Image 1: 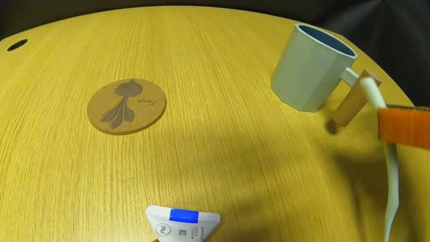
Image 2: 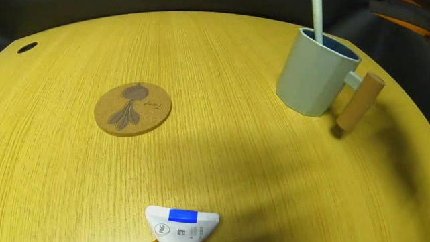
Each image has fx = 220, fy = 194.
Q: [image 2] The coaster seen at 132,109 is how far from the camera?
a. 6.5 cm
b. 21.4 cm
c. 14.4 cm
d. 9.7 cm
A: b
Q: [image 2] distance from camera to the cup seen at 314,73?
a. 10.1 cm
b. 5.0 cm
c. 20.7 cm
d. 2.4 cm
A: c
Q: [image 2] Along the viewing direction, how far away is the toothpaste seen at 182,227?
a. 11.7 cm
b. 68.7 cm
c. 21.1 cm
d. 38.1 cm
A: a
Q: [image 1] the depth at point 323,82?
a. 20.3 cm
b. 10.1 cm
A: a
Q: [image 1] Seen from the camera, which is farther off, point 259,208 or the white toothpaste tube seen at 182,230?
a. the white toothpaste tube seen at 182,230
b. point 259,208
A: b
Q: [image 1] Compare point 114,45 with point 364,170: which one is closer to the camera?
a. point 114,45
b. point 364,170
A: b
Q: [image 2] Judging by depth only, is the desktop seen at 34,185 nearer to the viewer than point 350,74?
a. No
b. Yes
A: b
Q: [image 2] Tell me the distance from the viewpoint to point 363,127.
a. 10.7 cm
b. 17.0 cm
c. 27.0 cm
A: c
